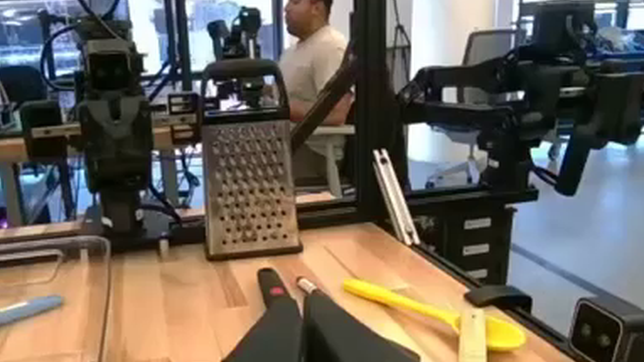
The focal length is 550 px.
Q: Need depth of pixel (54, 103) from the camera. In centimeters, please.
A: ~56.0 centimeters.
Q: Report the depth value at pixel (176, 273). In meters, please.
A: ~0.645 meters.
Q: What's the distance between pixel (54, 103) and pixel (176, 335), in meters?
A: ~0.281 meters.
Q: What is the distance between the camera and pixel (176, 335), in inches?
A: ~19.5 inches.
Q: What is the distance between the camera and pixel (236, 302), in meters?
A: ~0.565 meters.
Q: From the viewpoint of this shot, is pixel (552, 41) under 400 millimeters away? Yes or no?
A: No.
